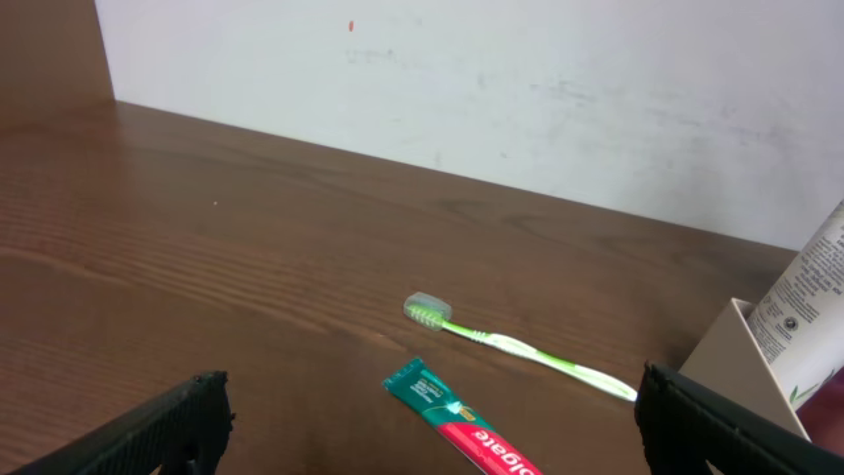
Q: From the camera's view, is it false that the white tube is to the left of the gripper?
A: yes
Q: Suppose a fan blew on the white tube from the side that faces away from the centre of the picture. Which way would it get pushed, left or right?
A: left
